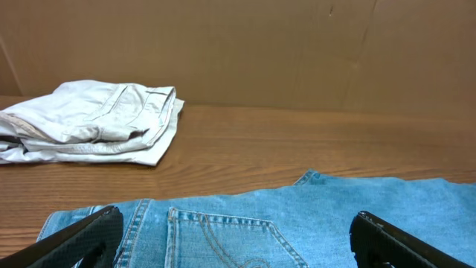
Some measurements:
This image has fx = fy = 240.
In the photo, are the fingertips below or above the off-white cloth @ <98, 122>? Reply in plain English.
The fingertips appear below the off-white cloth @ <98, 122> in the photo.
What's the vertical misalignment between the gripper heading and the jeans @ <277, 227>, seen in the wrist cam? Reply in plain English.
Go 16.3 cm down.
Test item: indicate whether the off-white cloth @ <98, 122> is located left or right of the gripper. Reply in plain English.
Should be left.
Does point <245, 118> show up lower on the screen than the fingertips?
No.
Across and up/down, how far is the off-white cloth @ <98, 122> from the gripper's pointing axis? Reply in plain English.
You'd move 24.1 cm left and 9.0 cm down.
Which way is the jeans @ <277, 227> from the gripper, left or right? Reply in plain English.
Pretty sure it's right.
